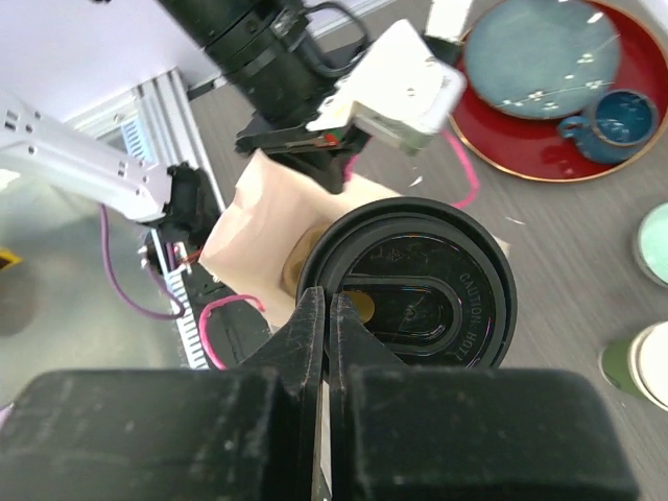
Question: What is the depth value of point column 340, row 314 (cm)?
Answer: 11.2 centimeters

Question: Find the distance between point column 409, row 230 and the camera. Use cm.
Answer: 15.3 centimeters

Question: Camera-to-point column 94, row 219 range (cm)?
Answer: 68.0 centimeters

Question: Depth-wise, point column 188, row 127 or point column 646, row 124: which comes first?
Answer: point column 646, row 124

